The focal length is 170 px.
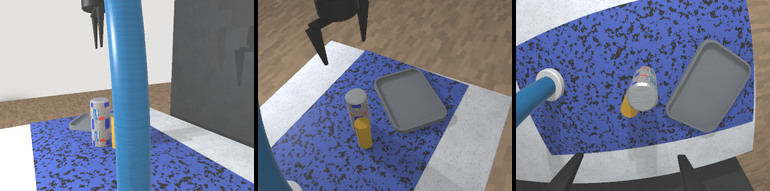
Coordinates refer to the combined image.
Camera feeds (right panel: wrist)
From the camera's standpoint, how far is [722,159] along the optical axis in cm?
49.8

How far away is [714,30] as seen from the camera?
1.159 feet

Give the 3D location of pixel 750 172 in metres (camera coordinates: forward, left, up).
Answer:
(1.559, -1.239, -0.920)

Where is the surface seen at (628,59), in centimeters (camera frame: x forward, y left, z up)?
(39.1, 3.6, 8.5)

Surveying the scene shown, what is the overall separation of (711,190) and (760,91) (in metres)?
1.024

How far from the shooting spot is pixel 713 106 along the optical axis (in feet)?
1.388

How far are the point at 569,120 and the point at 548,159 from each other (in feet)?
0.768

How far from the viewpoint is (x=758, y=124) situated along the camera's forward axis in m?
1.313

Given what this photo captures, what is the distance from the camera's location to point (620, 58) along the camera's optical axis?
39.1 centimetres

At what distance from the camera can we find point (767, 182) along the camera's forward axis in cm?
165.7

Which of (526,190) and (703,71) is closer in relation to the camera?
(703,71)

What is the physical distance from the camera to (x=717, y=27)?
0.349 meters

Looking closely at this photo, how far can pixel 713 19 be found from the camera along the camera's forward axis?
1.126ft

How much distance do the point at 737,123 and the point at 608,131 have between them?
0.383m

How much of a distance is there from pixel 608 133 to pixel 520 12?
0.437 m
